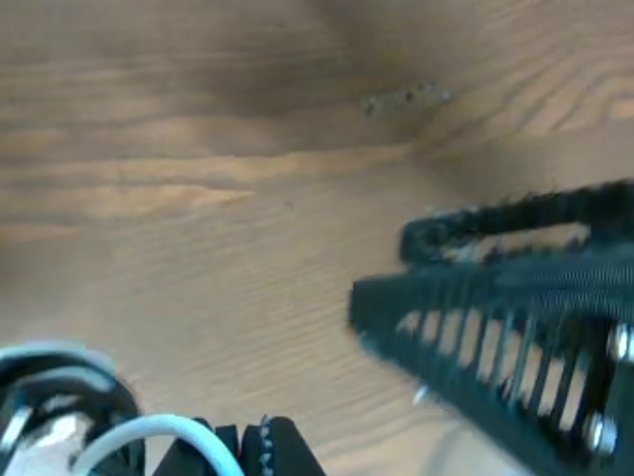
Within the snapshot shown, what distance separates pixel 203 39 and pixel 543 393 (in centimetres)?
28.8

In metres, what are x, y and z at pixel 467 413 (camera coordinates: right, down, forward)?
(0.034, 0.040, 0.143)

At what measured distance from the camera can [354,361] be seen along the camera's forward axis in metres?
0.383

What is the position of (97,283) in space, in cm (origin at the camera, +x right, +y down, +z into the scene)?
(-11.4, 2.4, 30.2)

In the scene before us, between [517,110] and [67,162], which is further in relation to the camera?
[517,110]

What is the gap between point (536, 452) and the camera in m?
0.136

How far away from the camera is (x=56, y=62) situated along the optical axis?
30.5 cm

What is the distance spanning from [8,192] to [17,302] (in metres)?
0.055

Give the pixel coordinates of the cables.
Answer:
[2, 443]

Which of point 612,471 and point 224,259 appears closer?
point 612,471

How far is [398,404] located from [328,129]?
0.183 meters

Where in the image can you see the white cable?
(175,426)

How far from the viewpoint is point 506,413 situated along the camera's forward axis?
0.141 m

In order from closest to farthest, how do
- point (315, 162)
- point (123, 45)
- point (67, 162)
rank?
1. point (67, 162)
2. point (123, 45)
3. point (315, 162)

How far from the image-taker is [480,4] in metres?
0.497

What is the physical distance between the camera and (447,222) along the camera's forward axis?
0.224m

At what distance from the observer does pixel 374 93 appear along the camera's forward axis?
42.4 cm

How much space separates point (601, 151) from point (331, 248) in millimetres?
301

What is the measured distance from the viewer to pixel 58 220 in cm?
29.5
